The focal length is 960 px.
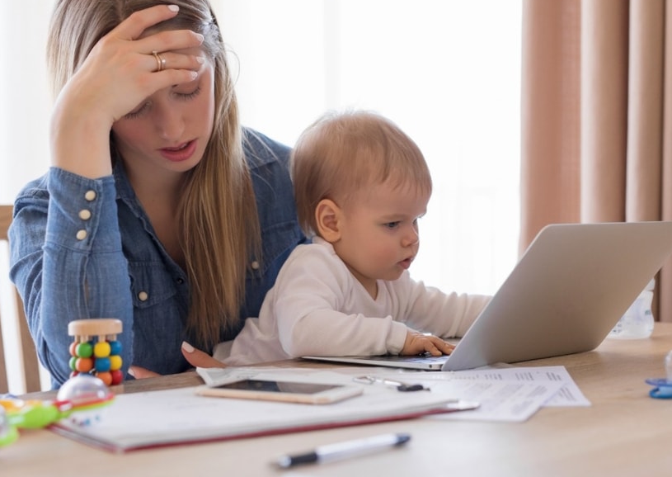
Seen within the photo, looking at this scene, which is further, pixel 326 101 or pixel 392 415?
pixel 326 101

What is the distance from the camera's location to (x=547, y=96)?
7.23ft

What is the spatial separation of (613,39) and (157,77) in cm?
123

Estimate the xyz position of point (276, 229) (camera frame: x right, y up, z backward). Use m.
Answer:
(-0.09, 0.02, -1.52)

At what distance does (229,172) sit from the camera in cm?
144

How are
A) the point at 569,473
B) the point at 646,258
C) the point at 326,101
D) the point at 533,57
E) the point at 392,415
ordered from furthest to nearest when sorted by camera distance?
1. the point at 326,101
2. the point at 533,57
3. the point at 646,258
4. the point at 392,415
5. the point at 569,473

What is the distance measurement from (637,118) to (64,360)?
132cm

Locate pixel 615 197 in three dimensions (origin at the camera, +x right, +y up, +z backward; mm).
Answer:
(604, 88, -2068)

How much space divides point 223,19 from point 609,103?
1.33m

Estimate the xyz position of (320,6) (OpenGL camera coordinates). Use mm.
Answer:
(-48, 703, -2899)

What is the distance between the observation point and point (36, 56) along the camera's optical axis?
253 cm

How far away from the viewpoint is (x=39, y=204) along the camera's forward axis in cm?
134

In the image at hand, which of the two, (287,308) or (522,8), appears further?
(522,8)

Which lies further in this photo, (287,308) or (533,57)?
(533,57)

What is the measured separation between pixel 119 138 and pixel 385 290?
1.48 feet

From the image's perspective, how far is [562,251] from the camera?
103 cm

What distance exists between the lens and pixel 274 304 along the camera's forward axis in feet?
4.31

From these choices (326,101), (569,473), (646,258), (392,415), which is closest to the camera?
(569,473)

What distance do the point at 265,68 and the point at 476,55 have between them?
672 millimetres

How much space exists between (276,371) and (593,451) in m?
0.44

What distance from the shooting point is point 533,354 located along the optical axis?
46.2 inches

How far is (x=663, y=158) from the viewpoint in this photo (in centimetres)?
201

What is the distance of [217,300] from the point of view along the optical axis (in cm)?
139
